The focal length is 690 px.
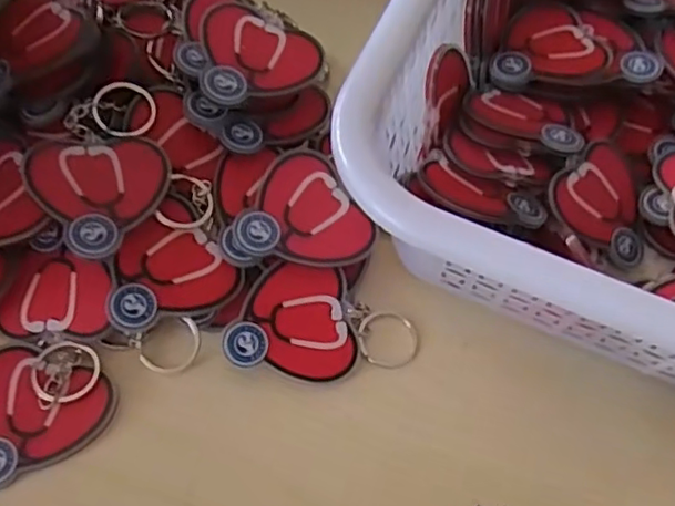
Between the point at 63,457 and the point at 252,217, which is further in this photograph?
the point at 252,217

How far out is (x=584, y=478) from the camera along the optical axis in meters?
0.258

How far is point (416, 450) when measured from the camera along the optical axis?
0.846ft

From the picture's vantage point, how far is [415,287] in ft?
0.949

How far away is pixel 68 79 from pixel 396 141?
0.439 feet

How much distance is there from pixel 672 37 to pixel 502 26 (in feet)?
0.265

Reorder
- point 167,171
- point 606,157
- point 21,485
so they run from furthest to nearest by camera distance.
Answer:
1. point 606,157
2. point 167,171
3. point 21,485

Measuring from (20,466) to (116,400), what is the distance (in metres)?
0.039

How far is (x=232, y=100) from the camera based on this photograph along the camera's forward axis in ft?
0.918

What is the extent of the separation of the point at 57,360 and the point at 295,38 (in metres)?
0.164

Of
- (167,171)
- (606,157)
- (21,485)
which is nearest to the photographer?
(21,485)

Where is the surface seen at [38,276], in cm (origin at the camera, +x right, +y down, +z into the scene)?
(-11.6, 0.9, 27.0)

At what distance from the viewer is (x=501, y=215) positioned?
28.2cm

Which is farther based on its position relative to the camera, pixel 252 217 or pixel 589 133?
pixel 589 133

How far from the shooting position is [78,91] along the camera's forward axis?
0.286 m

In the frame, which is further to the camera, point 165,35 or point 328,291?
point 165,35

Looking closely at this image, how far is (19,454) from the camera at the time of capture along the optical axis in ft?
0.803

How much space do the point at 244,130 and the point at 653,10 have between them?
20.2cm

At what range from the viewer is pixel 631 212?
30.4 cm

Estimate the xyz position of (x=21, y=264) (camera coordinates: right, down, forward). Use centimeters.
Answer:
(-12.2, 0.4, 26.9)

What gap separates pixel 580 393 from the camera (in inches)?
10.69

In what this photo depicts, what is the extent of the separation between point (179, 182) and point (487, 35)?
154 millimetres

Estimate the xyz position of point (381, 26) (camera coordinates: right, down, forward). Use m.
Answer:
(0.016, -0.081, 0.252)
